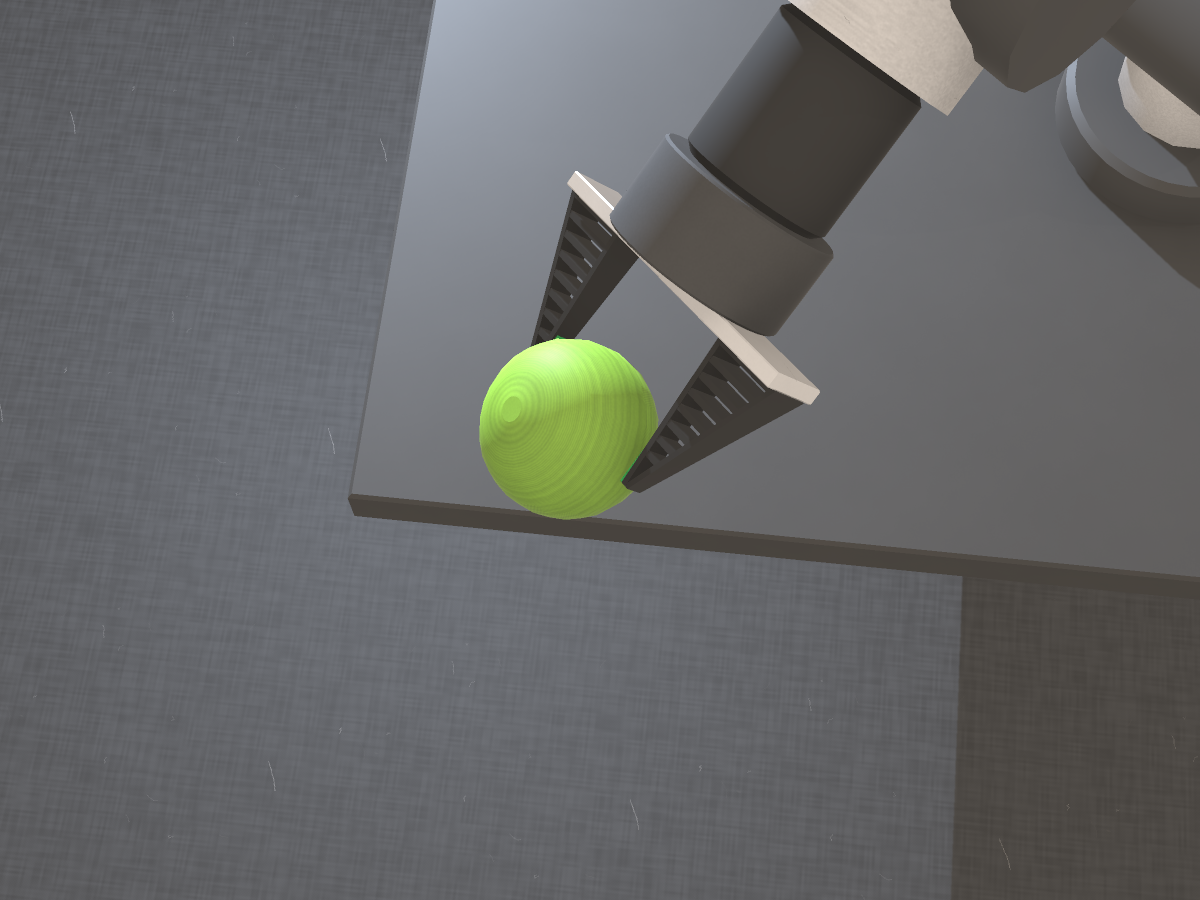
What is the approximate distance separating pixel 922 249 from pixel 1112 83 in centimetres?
13.3

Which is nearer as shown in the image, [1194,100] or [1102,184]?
[1194,100]

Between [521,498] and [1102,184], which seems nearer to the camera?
[521,498]

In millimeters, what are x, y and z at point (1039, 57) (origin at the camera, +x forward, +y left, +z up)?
(582, -139, 124)

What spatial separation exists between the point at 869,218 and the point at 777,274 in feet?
1.32

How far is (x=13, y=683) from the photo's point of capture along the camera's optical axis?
187.4 centimetres

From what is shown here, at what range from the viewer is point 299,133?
2.12 meters

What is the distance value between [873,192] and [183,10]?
1407 mm

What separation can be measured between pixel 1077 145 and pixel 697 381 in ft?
1.48

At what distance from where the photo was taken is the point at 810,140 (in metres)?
0.59

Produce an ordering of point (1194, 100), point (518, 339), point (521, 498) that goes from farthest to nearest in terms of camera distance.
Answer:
1. point (518, 339)
2. point (1194, 100)
3. point (521, 498)

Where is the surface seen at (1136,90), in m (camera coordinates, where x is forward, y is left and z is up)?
(0.952, -0.278, 0.186)

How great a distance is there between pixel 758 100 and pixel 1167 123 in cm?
43.6

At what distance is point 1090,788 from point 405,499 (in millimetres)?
1110

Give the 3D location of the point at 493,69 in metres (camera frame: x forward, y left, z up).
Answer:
(1.025, 0.059, 0.212)

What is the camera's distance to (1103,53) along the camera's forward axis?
98.3 cm

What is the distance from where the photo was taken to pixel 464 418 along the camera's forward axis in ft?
3.10

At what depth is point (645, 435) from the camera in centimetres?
62.9

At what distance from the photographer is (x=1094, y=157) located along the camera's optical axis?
0.97 metres

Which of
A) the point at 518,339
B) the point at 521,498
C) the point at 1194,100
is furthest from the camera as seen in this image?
the point at 518,339

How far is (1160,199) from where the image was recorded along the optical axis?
0.96 m

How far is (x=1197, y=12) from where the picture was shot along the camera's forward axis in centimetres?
87.2

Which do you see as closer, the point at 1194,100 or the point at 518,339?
the point at 1194,100
